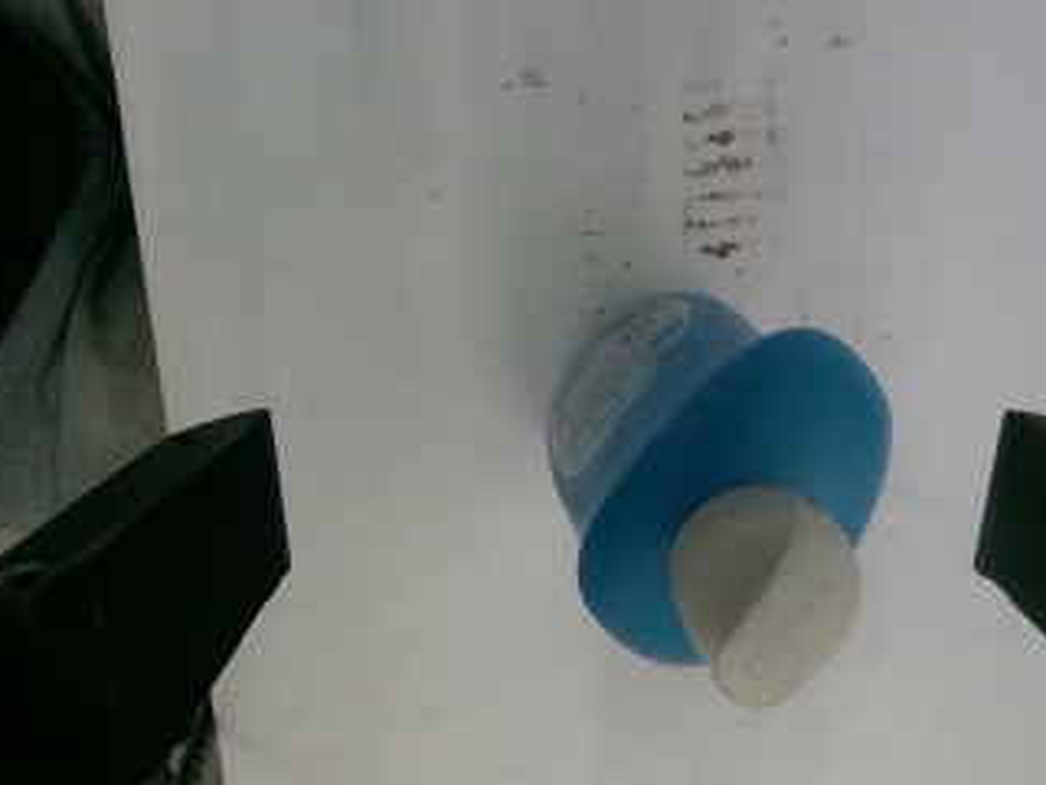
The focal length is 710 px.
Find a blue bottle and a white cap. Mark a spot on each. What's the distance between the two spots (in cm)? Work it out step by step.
Blue bottle: at (717, 430), depth ~ 14.4 cm
White cap: at (766, 567), depth ~ 11.5 cm
Gap in the image plane ~ 2.1 cm
Depth gap = 14.4 - 11.5 = 2.9 cm
Distance = sqrt(gap in the image plane**2 + depth gap**2) = sqrt(2.1**2 + 2.9**2) = 3.6 cm
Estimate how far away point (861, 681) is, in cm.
34.3
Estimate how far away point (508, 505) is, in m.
0.315
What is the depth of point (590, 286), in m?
0.299
